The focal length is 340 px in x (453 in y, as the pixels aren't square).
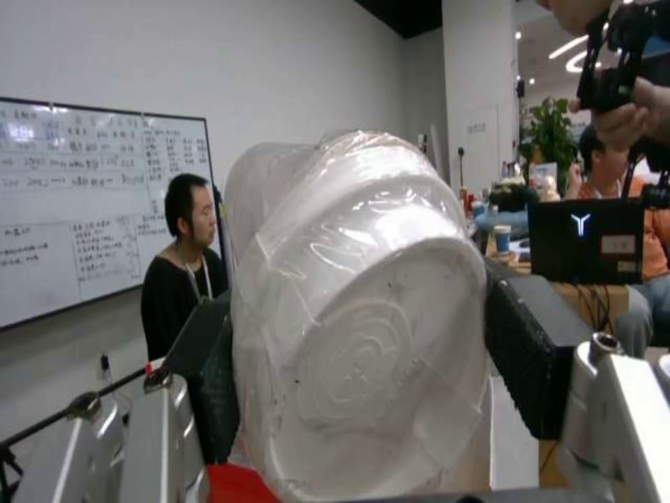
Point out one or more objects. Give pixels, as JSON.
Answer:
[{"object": "cup", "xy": [356, 329]}]

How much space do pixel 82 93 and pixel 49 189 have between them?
548mm

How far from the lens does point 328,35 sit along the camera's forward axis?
4.555m

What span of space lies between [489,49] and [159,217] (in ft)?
16.578

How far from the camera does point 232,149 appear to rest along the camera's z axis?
3183mm

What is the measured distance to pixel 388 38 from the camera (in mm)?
6166

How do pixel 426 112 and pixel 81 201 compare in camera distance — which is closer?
pixel 81 201

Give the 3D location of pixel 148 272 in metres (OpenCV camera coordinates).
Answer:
(-0.896, 0.063, 1.625)

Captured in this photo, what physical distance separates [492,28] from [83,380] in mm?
5944

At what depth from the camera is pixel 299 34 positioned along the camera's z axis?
159.48 inches

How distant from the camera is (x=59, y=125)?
6.582 feet

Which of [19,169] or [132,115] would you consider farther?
[132,115]

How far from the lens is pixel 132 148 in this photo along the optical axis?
235.5 centimetres

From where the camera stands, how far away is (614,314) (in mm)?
1246

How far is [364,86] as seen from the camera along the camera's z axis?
5.404 m

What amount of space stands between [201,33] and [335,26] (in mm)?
2322

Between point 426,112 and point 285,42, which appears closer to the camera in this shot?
point 285,42

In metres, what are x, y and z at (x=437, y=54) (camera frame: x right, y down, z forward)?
(1.777, -2.598, 5.838)
